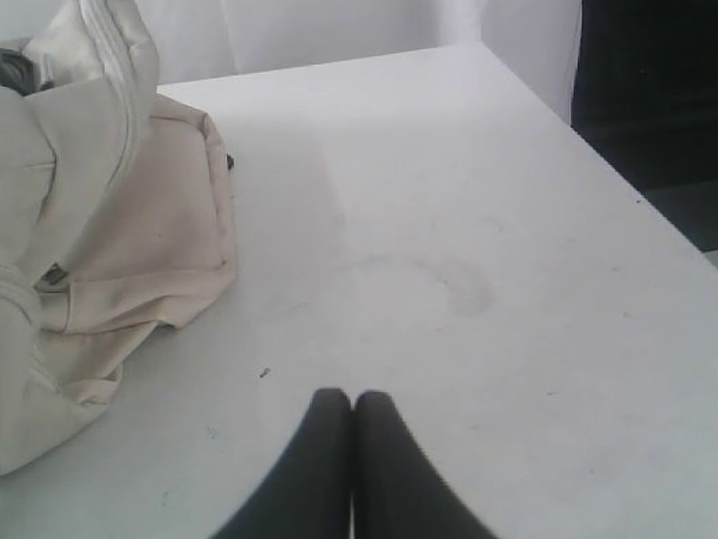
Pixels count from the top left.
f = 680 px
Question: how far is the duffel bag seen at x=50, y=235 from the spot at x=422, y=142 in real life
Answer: 13.0in

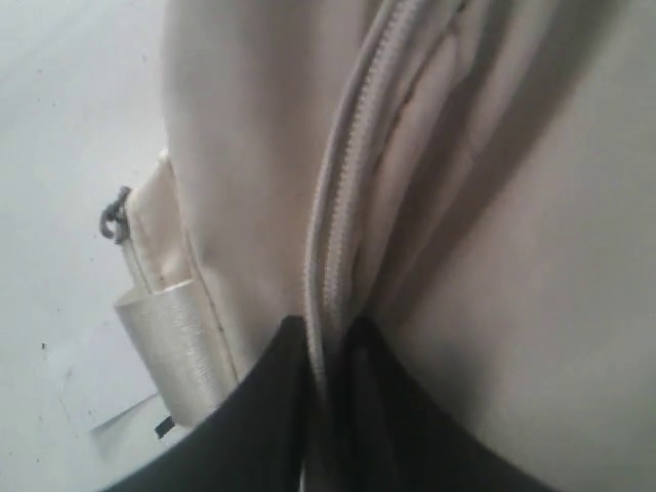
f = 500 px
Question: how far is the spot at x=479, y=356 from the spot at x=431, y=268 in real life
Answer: 1.0in

